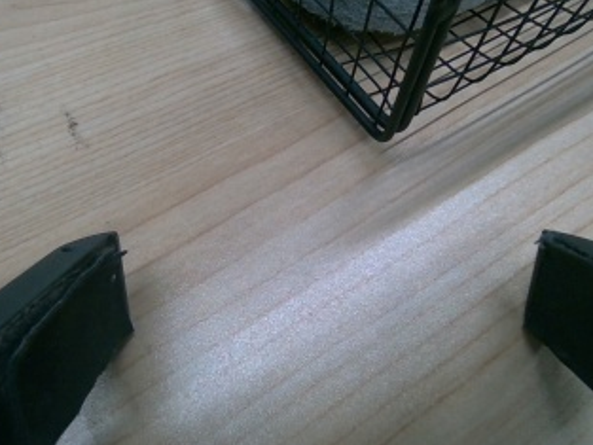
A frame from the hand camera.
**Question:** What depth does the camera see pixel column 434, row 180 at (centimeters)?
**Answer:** around 11.5 centimeters

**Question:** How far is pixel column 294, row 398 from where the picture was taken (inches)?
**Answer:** around 3.5 inches

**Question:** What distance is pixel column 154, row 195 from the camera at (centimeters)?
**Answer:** around 11.0 centimeters

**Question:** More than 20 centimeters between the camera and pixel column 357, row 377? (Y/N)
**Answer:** N

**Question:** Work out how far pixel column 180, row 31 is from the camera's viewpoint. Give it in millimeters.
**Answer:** around 139 millimeters

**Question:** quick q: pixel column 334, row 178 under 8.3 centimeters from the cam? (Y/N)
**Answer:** N

